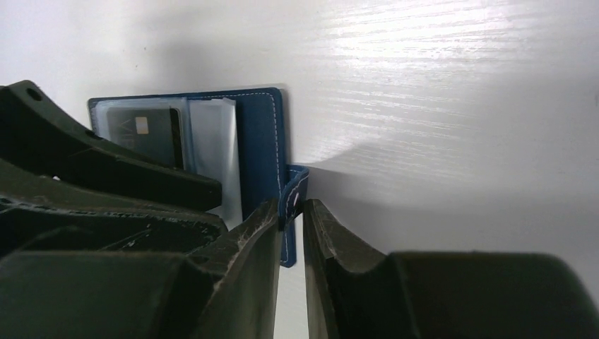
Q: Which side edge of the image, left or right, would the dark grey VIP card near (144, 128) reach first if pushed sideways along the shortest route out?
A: Left
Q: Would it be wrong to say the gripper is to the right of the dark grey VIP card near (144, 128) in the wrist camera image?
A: No
